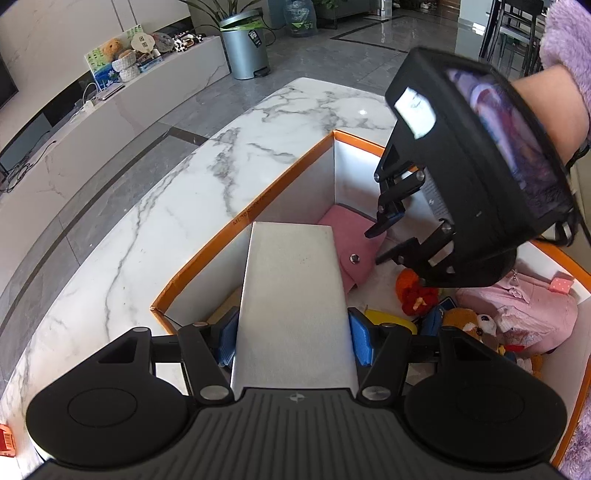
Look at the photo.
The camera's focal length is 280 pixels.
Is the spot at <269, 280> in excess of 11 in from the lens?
no
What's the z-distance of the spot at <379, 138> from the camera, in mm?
381 mm
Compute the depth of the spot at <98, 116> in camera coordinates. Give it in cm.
100.3 cm
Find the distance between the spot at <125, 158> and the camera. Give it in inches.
45.6 in
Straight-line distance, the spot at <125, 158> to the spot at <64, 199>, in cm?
41.3 cm
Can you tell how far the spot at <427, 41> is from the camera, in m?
1.746 m
